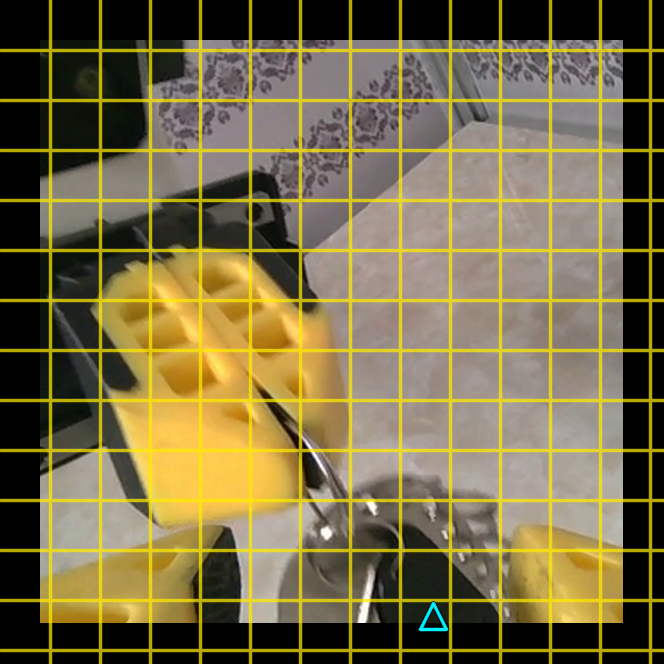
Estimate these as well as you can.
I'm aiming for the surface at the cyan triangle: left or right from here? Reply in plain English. right
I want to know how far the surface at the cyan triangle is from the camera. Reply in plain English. Looks like 134 mm.
